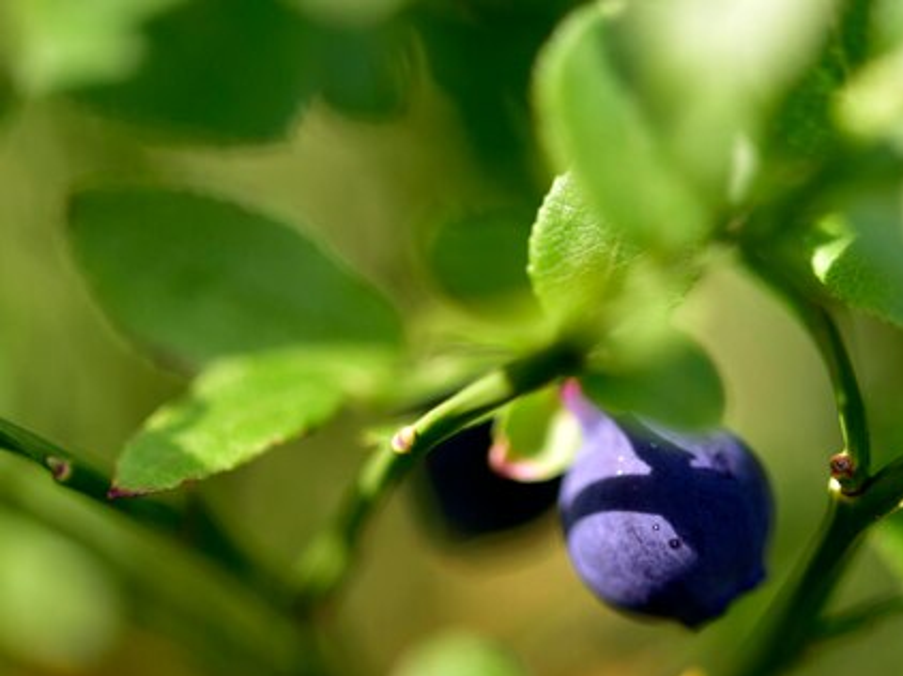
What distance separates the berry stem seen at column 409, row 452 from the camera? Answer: 9.9cm
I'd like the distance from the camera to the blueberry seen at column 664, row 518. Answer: 10.0cm
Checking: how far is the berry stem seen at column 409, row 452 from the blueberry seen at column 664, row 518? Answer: 0.9cm
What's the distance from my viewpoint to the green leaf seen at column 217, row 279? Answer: 11.3cm
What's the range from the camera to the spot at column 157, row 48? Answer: 12.4cm
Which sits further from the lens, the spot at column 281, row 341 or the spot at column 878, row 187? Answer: the spot at column 281, row 341
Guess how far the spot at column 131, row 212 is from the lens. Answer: 11.2cm
